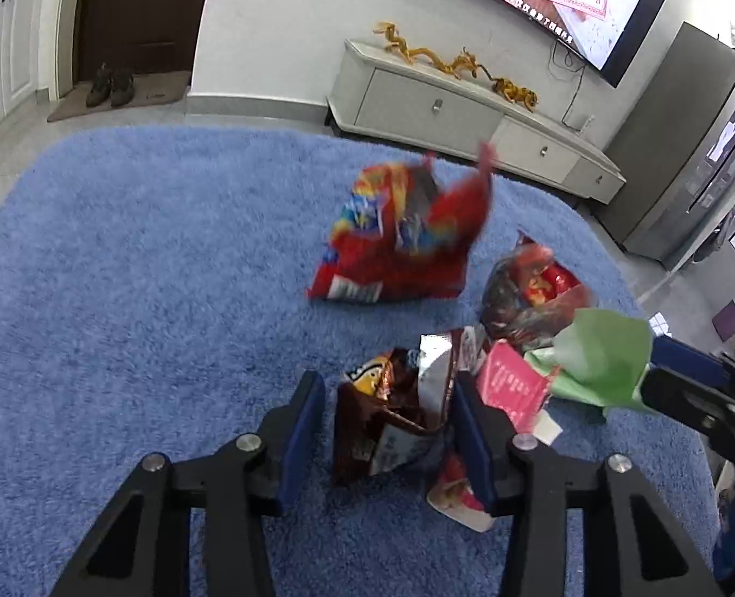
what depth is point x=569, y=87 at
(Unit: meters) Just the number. 1.297
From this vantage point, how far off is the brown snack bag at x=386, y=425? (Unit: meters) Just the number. 0.098
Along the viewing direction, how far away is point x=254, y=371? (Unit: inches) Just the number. 5.0
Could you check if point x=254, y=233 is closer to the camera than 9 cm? No.
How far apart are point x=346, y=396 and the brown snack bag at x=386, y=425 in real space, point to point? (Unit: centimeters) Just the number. 1.6
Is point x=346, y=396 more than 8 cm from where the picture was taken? Yes.
